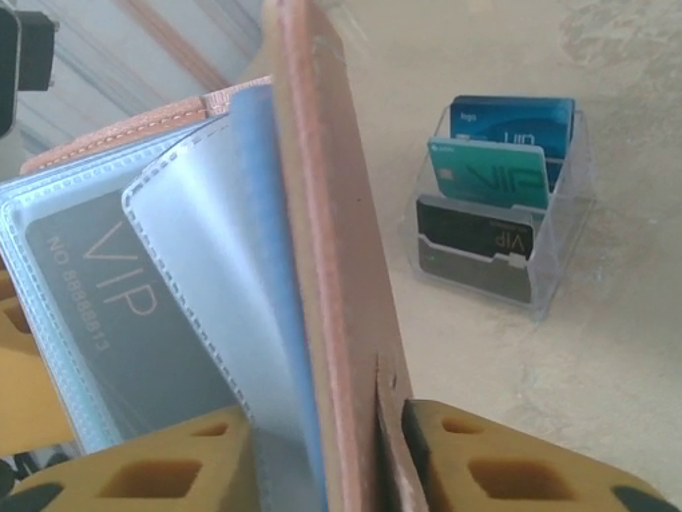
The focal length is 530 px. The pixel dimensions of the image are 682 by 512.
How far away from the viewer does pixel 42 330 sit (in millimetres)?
103

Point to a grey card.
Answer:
(94, 288)

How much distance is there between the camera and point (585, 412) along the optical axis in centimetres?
30.1

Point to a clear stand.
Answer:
(563, 234)

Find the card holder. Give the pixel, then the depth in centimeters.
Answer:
(314,226), 6.2 centimeters

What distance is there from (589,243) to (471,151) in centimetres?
9.7

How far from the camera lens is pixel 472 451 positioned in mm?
74

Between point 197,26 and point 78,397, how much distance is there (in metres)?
0.756

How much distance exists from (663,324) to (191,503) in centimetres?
31.1

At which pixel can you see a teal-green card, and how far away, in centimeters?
(490,173), 35.4 centimeters

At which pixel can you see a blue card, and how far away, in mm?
(515, 122), 343 mm

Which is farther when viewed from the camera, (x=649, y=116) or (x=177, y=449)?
(x=649, y=116)

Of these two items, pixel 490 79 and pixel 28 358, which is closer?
pixel 28 358

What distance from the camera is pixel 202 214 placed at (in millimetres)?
86

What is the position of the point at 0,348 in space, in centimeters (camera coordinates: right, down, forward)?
(-7.6, 2.1, 11.6)

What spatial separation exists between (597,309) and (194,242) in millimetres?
299

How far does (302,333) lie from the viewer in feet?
0.222

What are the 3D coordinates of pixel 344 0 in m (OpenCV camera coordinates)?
(0.005, -0.342, 0.690)

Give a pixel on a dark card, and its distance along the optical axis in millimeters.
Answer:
(478, 237), 346 millimeters

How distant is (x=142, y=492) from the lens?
0.073 metres

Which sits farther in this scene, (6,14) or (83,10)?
(83,10)

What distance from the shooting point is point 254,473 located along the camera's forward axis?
84 mm

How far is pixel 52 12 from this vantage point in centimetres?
62.2
